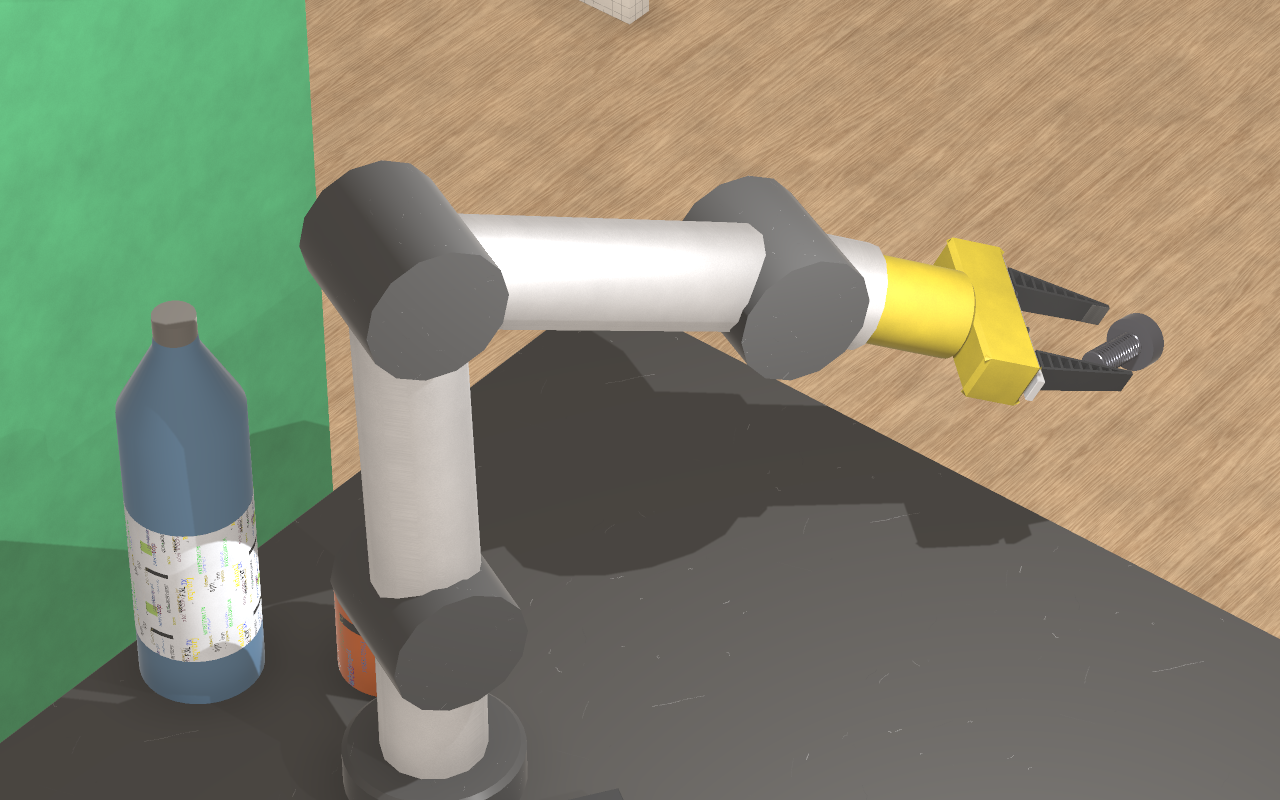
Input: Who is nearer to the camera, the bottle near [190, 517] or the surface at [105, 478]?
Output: The bottle near [190, 517] is in front.
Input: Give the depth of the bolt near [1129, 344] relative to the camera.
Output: 3.31 m or so.
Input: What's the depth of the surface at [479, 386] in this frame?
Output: Looks like 3.58 m.
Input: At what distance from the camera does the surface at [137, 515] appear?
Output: Approximately 3.22 m.
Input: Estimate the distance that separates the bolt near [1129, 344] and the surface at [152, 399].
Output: They're about 0.68 m apart.
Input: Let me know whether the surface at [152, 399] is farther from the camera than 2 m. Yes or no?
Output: Yes.
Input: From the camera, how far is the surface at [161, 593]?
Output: It's 3.25 m away.
